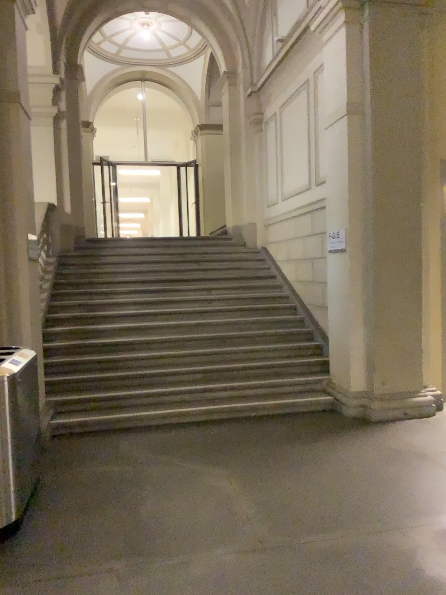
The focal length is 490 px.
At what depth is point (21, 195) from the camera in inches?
177

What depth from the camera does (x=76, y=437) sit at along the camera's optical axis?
183 inches

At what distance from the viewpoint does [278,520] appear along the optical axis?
306 cm

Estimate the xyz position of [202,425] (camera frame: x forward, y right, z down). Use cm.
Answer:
(486, -21, 127)

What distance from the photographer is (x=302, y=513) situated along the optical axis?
10.3ft

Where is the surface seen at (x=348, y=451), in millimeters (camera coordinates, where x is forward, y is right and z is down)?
(4125, 1038, 1293)

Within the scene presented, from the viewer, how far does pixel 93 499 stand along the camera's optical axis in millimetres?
3398

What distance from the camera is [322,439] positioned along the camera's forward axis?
442 cm

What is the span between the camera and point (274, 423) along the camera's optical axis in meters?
4.92

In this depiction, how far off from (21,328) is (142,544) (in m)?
2.45

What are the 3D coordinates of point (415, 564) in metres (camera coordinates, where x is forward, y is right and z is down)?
(2.58, 1.00, 1.40)

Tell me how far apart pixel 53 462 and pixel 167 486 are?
3.63ft

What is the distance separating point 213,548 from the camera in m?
2.79

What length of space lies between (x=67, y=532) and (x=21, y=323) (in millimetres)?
2133

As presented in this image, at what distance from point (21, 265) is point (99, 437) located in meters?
1.74

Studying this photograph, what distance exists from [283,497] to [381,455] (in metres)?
1.08

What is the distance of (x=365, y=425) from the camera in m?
4.75
